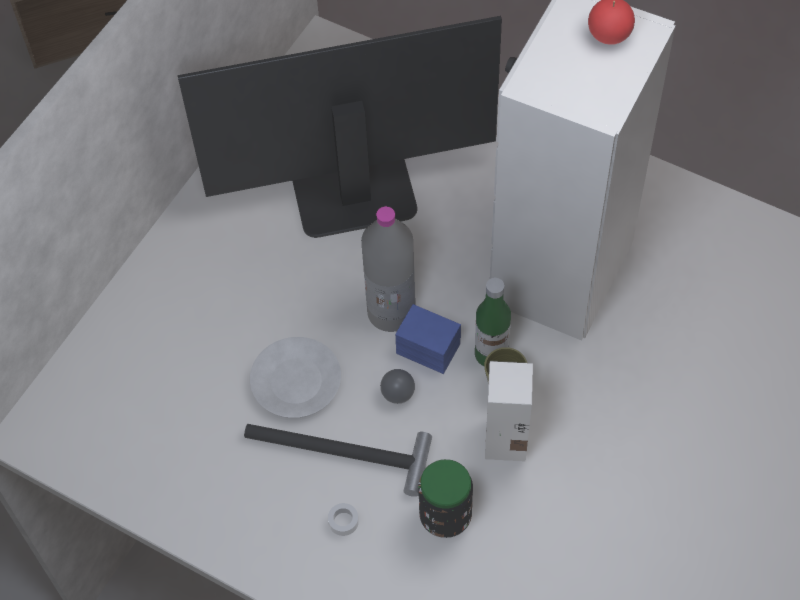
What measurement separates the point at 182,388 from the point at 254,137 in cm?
46.2

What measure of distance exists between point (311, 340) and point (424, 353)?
208 millimetres

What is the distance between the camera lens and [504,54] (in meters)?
4.152

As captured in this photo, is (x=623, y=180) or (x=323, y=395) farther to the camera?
(x=323, y=395)

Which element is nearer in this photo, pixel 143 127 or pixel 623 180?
pixel 623 180

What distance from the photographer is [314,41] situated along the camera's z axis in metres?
3.057

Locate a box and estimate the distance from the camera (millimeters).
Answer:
[508, 410], 2401 millimeters

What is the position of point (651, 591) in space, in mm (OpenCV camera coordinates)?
(409, 474, 2435)

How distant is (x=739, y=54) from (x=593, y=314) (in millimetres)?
1730

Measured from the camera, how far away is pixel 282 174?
2.752 metres

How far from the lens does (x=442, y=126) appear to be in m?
2.734

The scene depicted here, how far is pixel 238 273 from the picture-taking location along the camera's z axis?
277.2 cm

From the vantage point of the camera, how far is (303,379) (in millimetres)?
2649

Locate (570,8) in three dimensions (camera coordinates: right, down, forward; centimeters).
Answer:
(26.1, -44.7, 229.7)

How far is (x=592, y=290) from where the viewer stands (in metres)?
2.542

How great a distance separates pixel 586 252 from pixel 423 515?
506 mm

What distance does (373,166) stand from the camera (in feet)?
9.442
